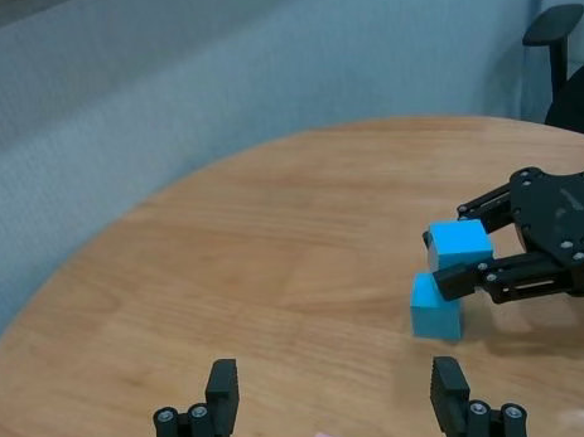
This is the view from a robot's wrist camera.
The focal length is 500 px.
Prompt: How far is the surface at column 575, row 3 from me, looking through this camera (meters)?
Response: 1.192 m

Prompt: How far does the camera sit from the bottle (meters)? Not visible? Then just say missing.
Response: missing

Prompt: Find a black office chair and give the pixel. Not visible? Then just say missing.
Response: column 555, row 25

